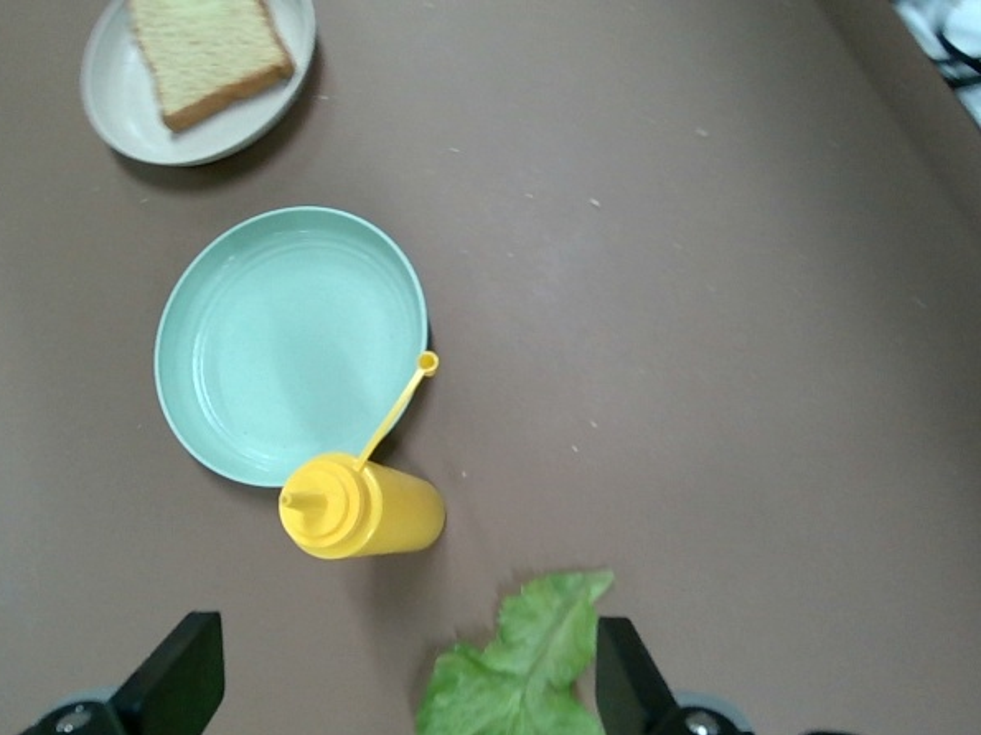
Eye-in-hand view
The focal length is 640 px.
Q: If the lettuce leaf were pushed toward the left edge of the photo, would it get horizontally farther from the yellow squeeze bottle at (345, 506)? Return JSON.
A: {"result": "no"}
Q: After rotating the image 180 degrees, is the yellow squeeze bottle at (345, 506) on the right or left of the lettuce leaf? Return JSON.
A: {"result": "right"}
